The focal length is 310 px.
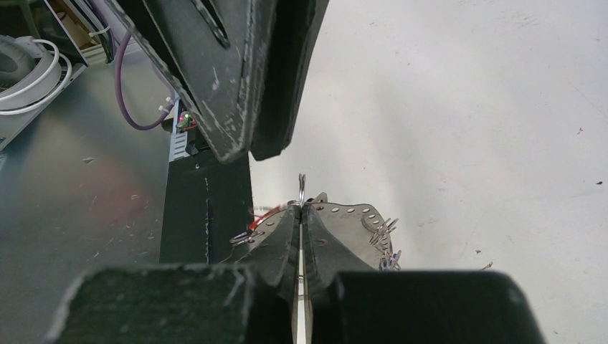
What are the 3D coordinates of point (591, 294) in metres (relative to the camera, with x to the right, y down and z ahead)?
(0.259, 0.108, 0.277)

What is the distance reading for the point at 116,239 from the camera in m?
0.417

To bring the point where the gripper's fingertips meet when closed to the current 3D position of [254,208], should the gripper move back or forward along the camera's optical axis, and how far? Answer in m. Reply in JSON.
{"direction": "forward", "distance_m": 0.247}

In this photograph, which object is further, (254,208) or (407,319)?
(254,208)

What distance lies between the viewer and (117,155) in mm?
508

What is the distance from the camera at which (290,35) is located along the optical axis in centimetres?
10.5

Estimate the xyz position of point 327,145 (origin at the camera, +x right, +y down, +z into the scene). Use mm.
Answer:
(31, -41, 430)

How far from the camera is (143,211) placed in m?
0.433

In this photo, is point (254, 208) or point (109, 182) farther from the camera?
point (109, 182)

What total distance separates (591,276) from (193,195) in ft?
1.474

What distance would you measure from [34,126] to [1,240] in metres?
0.251

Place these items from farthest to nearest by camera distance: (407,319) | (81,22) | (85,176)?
1. (81,22)
2. (85,176)
3. (407,319)

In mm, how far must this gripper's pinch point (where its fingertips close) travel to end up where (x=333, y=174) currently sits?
256

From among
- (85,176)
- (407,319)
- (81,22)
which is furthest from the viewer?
(81,22)

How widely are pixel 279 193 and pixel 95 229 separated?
0.270m

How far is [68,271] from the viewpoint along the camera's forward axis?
15.93 inches

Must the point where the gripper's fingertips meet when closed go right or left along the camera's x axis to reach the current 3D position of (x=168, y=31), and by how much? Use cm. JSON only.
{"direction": "left", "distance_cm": 4.0}

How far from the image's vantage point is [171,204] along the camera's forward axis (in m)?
0.428

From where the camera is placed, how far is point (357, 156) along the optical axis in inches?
16.10

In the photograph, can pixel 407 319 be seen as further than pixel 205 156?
No

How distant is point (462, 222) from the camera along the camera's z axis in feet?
1.098

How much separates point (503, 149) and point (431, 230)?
0.143 m

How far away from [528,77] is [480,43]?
97 millimetres

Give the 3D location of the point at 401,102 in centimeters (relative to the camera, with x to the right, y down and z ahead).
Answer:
(13.9, -10.5, 44.6)

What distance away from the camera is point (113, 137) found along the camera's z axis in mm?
536

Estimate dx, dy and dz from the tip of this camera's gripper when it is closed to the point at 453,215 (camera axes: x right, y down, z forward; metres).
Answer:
(0.166, 0.027, 0.191)

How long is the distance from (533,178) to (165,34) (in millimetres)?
395
